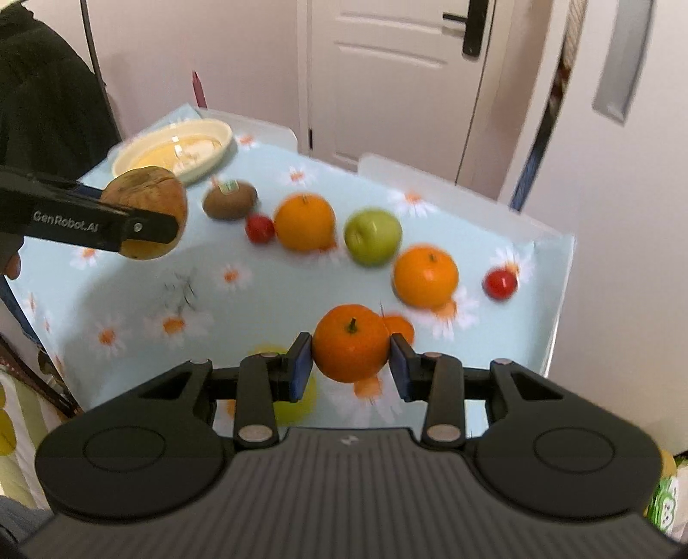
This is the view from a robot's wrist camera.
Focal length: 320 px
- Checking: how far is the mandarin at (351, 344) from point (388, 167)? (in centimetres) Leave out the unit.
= 30.4
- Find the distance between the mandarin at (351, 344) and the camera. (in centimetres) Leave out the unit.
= 12.8
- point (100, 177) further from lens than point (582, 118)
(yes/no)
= yes
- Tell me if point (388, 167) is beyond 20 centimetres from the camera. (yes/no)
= yes
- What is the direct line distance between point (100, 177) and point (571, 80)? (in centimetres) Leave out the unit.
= 68.7
